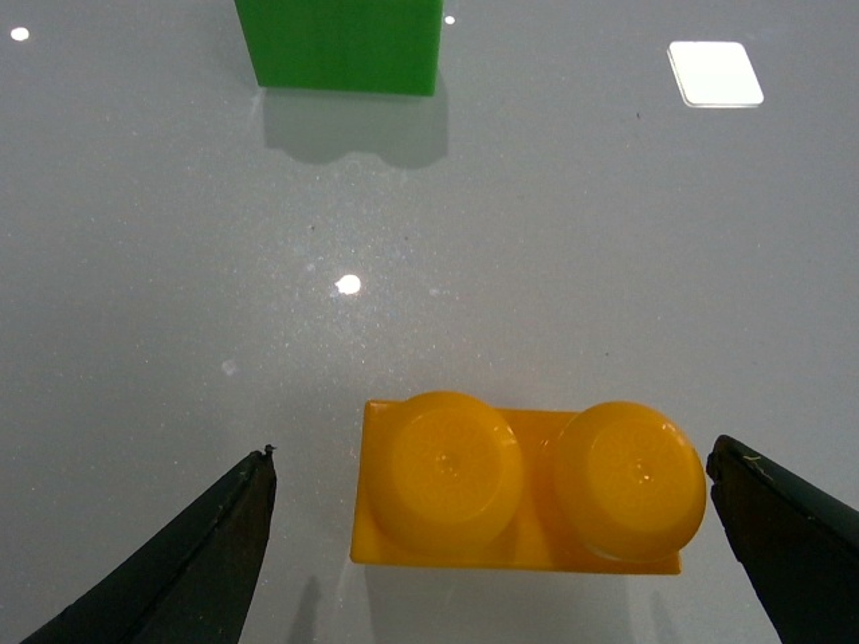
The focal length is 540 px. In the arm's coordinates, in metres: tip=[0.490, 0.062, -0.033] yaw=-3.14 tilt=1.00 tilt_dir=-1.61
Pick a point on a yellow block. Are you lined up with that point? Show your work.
Yellow block: pixel (522, 498)
Where the gripper would land, going straight down: (476, 443)
Offset right in the picture ≈ 0.008 m
Offset up in the picture ≈ -0.010 m
Picture right, in the arm's axes = (cos(yaw), sin(yaw)) = (cos(-3.14), sin(-3.14)) = (-1.000, -0.002)
Picture up, in the arm's axes = (-sin(yaw), cos(yaw)) = (0.002, -1.000)
Move = offset right × picture right + offset up × picture up = 0.008 × (-1.000, -0.002) + (-0.010) × (0.002, -1.000) = (-0.008, 0.010) m
Target = tip + move = (0.490, 0.062) + (-0.008, 0.010) = (0.482, 0.072) m
Distance to move = √((-0.008)² + 0.010²) = 0.013 m
Lined up (within 0.02 m)? 0.013 < 0.02, so yes
